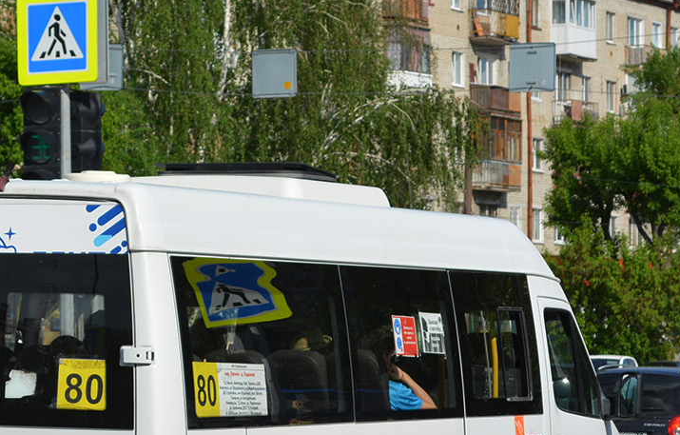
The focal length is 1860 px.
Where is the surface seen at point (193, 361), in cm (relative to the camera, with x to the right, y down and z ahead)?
(-63, 62, 798)

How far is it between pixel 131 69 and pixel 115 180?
3387 centimetres

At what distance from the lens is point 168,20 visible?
41.6 m

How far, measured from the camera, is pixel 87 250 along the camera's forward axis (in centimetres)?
800

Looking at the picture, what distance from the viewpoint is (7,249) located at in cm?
815

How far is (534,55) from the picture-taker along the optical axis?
99.8 ft

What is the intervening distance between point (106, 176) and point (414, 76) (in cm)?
5326

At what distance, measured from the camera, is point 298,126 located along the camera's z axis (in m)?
43.6

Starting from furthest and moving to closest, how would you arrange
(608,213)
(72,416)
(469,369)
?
(608,213) > (469,369) > (72,416)

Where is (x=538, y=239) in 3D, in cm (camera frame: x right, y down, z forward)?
(822, 92, 7792)

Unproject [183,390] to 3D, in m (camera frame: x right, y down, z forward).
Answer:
(-0.66, 0.73, 7.85)

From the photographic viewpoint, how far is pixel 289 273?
882cm

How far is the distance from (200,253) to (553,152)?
6068cm

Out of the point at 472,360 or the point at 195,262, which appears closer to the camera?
the point at 195,262

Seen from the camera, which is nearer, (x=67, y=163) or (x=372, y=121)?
(x=67, y=163)

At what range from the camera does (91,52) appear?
52.0ft

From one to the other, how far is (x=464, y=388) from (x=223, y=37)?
114ft

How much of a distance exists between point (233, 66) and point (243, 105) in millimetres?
997

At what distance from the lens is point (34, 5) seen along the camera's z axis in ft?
53.7

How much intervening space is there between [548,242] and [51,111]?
216 ft

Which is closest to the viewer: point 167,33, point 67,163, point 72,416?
point 72,416

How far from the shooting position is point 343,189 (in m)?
10.1

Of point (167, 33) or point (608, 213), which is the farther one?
point (608, 213)
